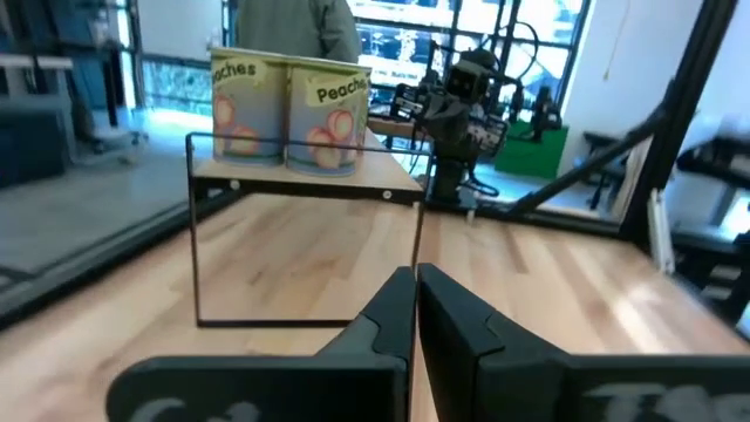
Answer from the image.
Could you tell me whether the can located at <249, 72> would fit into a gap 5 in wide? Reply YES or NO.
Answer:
YES.
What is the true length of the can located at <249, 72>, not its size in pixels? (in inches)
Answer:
3.7 in.
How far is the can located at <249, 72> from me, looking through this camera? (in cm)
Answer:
31.7 cm.
